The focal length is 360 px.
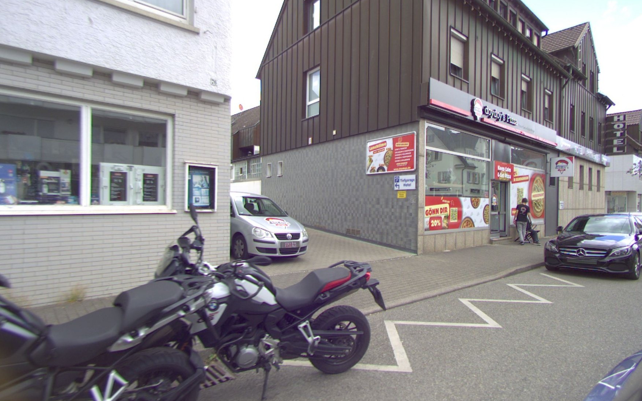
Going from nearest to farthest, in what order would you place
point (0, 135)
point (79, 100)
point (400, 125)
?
point (79, 100) → point (0, 135) → point (400, 125)

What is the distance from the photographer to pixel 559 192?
1816 centimetres

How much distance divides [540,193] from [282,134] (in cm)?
1194

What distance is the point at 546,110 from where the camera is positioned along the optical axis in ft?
55.0

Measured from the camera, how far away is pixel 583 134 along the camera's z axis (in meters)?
20.8

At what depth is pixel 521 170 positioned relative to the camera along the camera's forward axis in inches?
598

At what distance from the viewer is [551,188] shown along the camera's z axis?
17.6 metres

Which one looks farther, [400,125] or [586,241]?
[400,125]

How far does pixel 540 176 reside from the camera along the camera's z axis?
16.6 m

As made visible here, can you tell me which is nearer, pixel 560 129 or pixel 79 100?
pixel 79 100

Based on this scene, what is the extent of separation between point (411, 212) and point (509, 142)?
646cm

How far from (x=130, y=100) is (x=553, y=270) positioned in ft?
32.4

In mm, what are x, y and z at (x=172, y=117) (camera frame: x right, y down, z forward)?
(-2389, -1287, 5833)

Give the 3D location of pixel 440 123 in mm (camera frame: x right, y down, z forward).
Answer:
(3588, -2238, 10973)

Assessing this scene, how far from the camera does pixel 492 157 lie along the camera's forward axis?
1312 centimetres

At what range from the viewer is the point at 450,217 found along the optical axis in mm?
11381

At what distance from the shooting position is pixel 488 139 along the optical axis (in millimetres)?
13412

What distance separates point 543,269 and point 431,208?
10.3 feet

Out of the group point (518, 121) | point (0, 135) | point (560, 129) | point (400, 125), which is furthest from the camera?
point (560, 129)

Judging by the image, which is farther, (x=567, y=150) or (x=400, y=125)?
(x=567, y=150)

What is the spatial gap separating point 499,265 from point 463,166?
307 inches

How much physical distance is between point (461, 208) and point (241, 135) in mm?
29497

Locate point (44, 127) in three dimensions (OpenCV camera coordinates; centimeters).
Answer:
(-575, -146, 752)
